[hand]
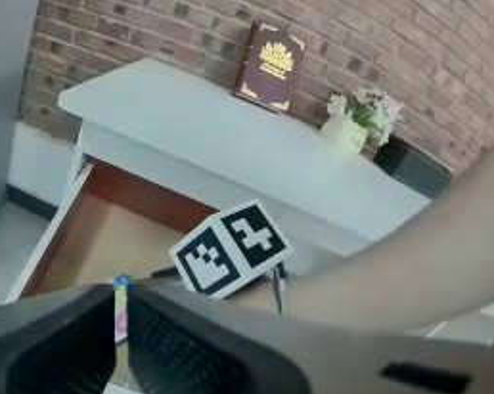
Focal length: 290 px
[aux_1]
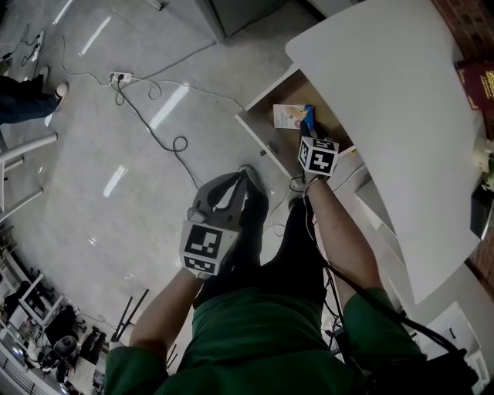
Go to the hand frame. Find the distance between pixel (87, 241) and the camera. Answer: About 448 mm.
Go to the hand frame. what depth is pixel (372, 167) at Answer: Maybe 871 mm.
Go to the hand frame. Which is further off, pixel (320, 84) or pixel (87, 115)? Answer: Probably pixel (320, 84).
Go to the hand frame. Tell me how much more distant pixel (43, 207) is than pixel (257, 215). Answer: 654 mm, approximately.
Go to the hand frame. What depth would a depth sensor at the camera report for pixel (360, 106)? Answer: Close to 806 mm.
